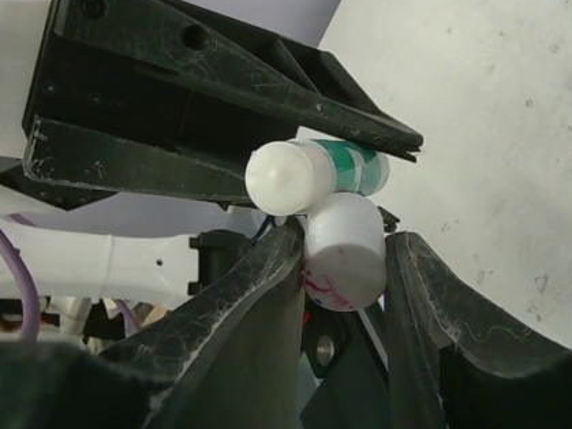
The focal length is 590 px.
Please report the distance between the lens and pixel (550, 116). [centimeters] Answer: 43.0 centimeters.
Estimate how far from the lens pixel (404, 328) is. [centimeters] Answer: 9.6 centimeters.
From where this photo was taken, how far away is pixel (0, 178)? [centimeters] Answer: 35.1 centimeters.
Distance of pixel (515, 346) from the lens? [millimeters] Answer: 73 millimeters.
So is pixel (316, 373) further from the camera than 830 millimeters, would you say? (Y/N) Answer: N.
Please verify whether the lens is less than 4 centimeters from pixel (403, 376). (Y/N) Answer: N.
